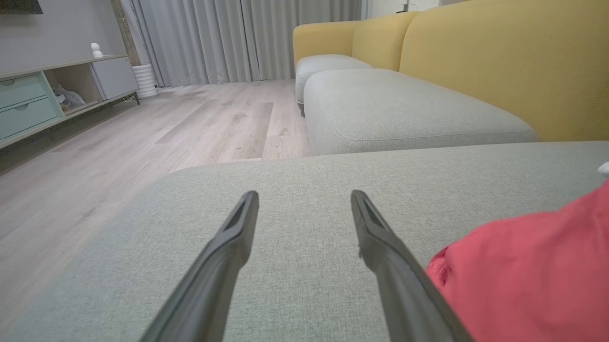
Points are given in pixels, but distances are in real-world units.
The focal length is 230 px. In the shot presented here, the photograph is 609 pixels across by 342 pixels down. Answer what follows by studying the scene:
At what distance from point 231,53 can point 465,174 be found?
3.633 metres

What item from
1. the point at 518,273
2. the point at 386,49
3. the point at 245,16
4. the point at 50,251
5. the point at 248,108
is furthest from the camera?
the point at 245,16

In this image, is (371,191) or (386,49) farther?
(386,49)

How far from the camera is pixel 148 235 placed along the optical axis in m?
0.267

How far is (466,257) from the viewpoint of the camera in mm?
170

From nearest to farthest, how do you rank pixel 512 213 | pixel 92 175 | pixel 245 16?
pixel 512 213 → pixel 92 175 → pixel 245 16

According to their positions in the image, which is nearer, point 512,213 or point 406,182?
point 512,213

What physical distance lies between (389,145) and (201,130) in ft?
4.902

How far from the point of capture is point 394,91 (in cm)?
83.4

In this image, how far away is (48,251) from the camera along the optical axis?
28.94 inches

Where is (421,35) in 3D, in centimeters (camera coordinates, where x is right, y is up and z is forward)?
(61.9, 78.0, 120.6)

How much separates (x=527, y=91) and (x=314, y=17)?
314.4 centimetres

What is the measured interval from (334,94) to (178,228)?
77.6cm

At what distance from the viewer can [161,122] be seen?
1899 mm

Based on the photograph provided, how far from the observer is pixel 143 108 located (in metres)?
2.354

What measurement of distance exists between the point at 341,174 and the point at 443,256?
0.177 metres

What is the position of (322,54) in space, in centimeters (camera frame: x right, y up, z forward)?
(18.9, 136.9, 248.2)

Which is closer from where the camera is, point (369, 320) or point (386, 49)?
point (369, 320)

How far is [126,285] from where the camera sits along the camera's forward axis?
209mm

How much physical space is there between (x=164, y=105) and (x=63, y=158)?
3.940 ft

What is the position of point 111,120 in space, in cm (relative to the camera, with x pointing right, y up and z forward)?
(-175.6, 55.7, 204.2)

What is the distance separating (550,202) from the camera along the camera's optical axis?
251 millimetres

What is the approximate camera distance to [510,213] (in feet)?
0.789
